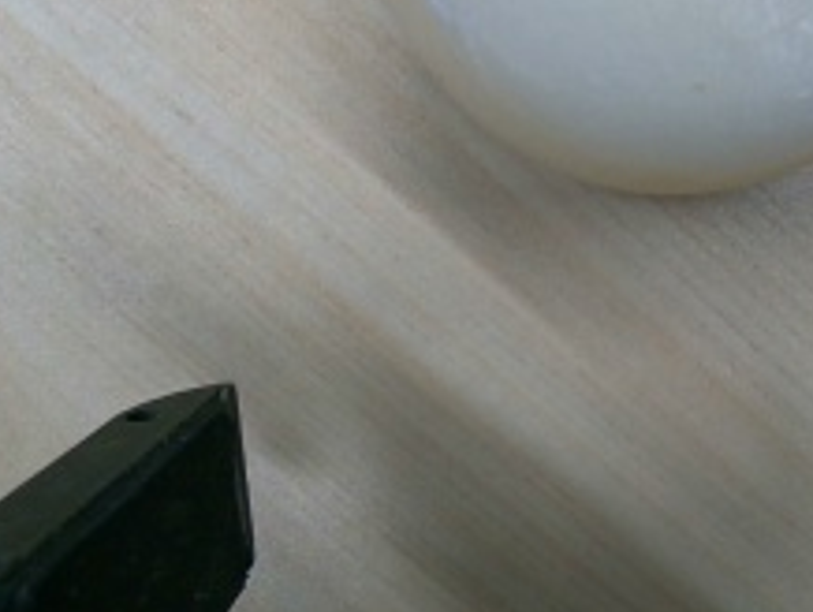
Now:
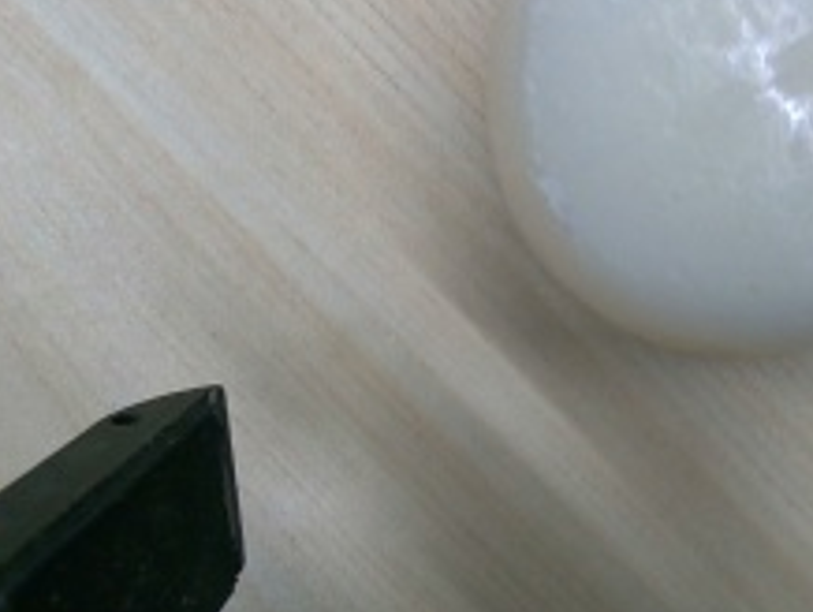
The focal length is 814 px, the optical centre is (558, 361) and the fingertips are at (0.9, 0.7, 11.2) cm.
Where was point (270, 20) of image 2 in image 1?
out of view
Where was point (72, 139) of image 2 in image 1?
out of view
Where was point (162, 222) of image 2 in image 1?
[18, 101]
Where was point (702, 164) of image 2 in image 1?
out of view
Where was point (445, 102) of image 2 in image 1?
out of view
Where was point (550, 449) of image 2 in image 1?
[499, 331]
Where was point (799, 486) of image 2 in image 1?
[794, 354]
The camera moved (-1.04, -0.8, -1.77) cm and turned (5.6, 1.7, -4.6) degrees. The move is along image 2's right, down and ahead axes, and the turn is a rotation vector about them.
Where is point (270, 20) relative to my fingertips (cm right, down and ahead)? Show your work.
Match in image 1: out of view, so can't triangulate
Depth: about 12.1 cm
Right of the camera = (x - centre x) * depth / focal length = (270 - 558) * 12.1 / 814 = -4.3 cm
Down from the camera = (y - centre y) * depth / focal length = (20 - 361) * 12.1 / 814 = -5.1 cm
Offset = (right, down, depth) - fingertips = (-4.3, -5.1, 12.1) - (0.9, 0.7, 11.2) = (-5.2, -5.8, 0.9) cm
Is that point where the fingertips would close? no
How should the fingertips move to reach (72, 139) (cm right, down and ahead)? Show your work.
Match in image 1: out of view, so can't triangulate
Depth: about 12.0 cm
Right of the camera = (x - centre x) * depth / focal length = (72 - 558) * 12.0 / 814 = -7.2 cm
Down from the camera = (y - centre y) * depth / focal length = (139 - 361) * 12.0 / 814 = -3.3 cm
Offset = (right, down, depth) - fingertips = (-7.2, -3.3, 12.0) - (0.9, 0.7, 11.2) = (-8.1, -4.0, 0.8) cm
Is that point where the fingertips would close? no
